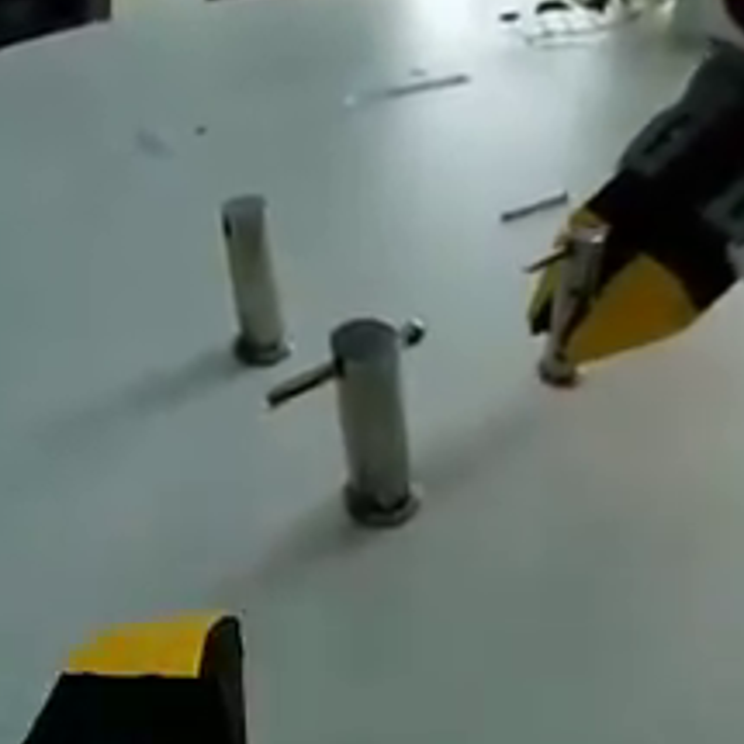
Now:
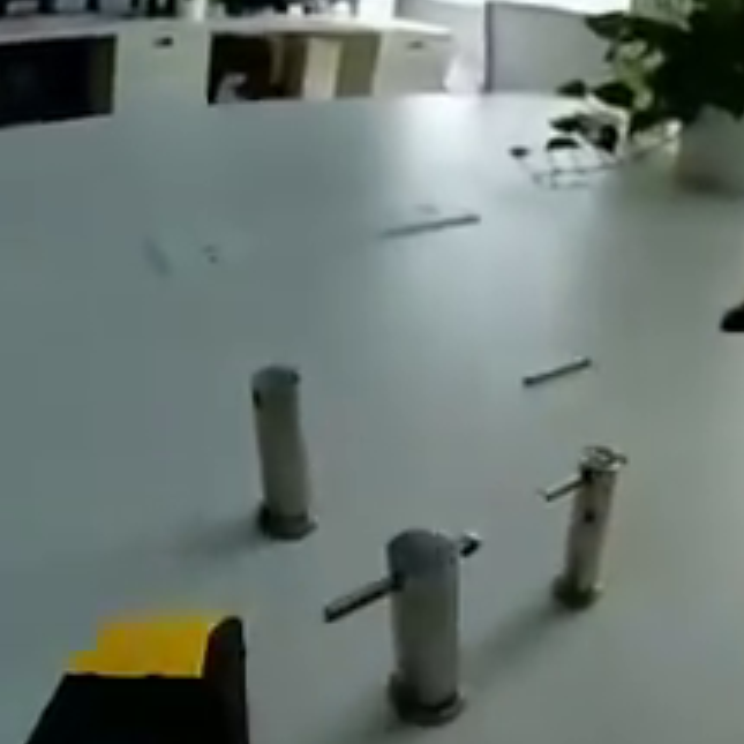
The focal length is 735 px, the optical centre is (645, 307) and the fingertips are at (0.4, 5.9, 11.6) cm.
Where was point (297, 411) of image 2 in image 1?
[266, 241]
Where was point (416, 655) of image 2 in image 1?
[368, 454]
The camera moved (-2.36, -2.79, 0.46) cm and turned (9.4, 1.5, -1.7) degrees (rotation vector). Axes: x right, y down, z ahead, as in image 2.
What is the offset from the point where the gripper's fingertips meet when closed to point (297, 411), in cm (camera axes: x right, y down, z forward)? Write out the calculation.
Match in image 1: (266, 241)
Lens distortion: too large to triangulate
Depth ≈ 24.1 cm
Right of the camera ≈ -12.5 cm
Down from the camera ≈ 3.7 cm
From the fingertips = (right, down, depth) - fingertips = (-12.5, 3.7, 24.1) - (0.4, 5.9, 11.6) = (-12.9, -2.2, 12.5) cm
Between the fingers? no
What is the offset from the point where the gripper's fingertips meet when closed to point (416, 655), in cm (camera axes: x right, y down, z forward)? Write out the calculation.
Match in image 1: (368, 454)
Lens distortion: significant, but it mostly cancels in the depth
With the camera's turn undone = (368, 454) rotated by (-9.4, -1.5, 1.7) degrees = (326, 578)
Shift in x = 326 - 416 = -90 px
Pixels from centre = 326 - 645 = -319 px
Depth = (focal length × move right - pixels from centre × move ahead) / shift = (735 × (-2.36) - (-319) × 0.46) / (-90) = (-1734.6 - (-146.74)) / (-90) = -1587.86 / (-90) = 17.6 cm
Right of the camera ≈ -6.2 cm
Down from the camera ≈ 9.4 cm
From the fingertips = (right, down, depth) - fingertips = (-6.2, 9.4, 17.6) - (0.4, 5.9, 11.6) = (-6.6, 3.5, 6.0) cm
Between the fingers? no
